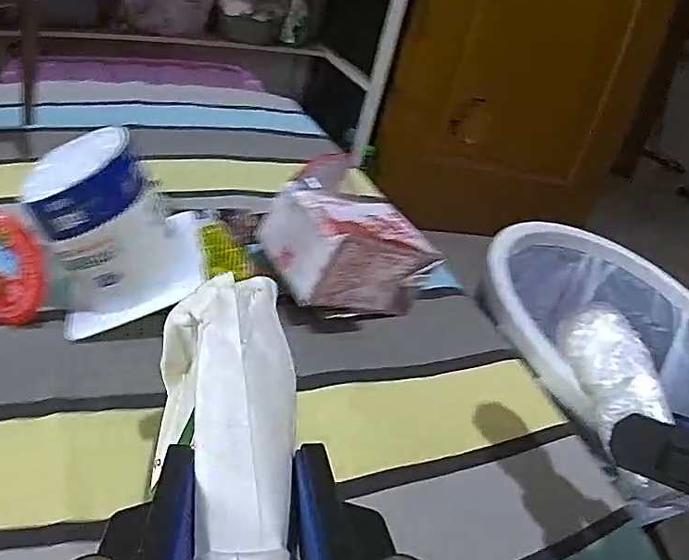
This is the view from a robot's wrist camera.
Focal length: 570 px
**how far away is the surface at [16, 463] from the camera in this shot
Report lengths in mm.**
159mm or so.

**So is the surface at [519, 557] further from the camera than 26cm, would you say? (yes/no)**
No.

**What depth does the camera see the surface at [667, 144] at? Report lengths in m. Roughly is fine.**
Roughly 2.93m.

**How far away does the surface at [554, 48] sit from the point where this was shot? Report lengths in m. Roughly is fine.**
Depth: 1.31m.

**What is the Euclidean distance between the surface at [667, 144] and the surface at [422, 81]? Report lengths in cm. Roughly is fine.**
~245cm

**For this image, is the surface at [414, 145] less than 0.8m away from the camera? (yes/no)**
No.

